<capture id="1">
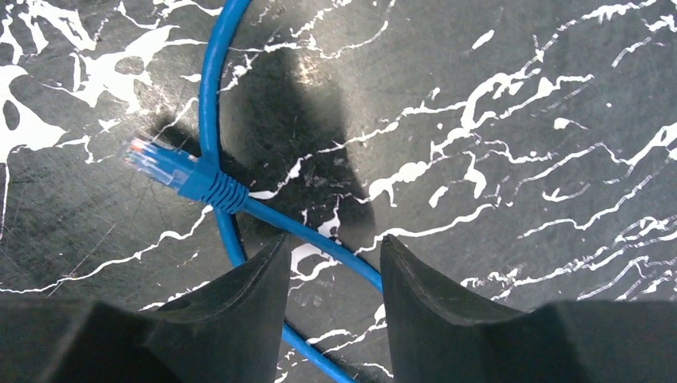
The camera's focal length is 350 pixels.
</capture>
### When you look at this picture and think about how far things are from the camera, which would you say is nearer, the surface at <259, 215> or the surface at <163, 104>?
The surface at <163, 104>.

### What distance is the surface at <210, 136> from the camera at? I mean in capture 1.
~5.1 in.

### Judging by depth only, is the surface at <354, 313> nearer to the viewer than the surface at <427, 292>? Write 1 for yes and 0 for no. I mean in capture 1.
0

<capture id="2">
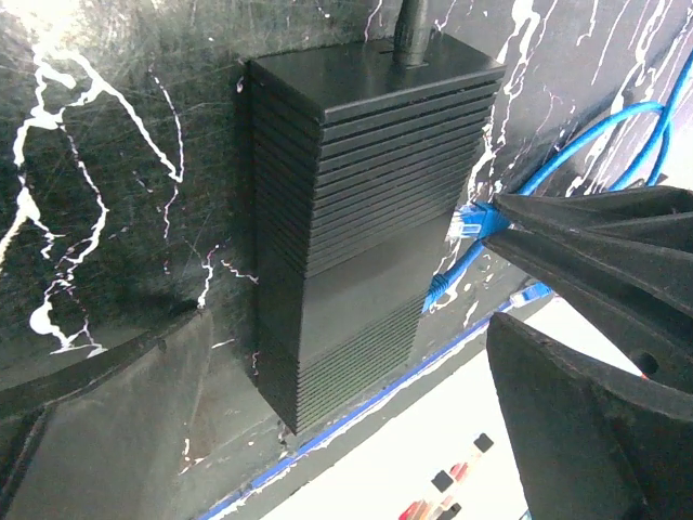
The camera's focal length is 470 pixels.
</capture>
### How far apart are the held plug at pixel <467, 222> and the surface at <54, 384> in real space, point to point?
~5.9 in.

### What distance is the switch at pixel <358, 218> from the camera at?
~5.0 in.

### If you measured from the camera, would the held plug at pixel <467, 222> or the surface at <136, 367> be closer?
The surface at <136, 367>.

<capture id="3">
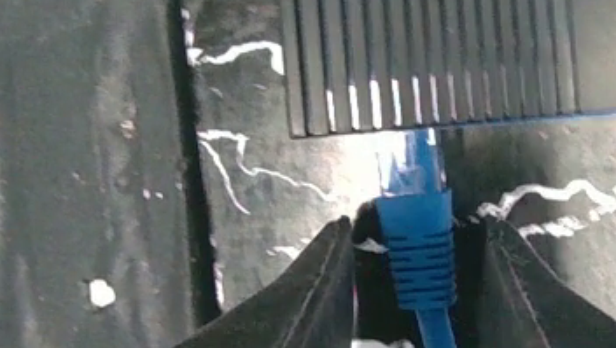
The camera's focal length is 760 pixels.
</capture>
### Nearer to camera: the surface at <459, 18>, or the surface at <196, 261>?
The surface at <459, 18>.

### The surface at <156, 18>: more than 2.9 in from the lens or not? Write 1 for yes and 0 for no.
1

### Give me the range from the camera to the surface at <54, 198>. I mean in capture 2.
~3.9 in.

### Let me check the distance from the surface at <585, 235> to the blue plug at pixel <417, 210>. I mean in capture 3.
~1.4 in.

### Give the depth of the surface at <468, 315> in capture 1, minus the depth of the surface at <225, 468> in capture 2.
-6.6 in.

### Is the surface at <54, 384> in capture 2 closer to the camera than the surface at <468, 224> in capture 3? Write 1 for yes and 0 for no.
1

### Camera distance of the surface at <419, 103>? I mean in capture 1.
~5.7 in.

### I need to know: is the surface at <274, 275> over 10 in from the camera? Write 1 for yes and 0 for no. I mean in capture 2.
0

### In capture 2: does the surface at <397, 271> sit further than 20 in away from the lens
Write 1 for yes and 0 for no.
0

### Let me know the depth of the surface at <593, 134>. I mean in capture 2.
~10.6 in.

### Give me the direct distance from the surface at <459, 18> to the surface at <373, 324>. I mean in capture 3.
~2.7 in.

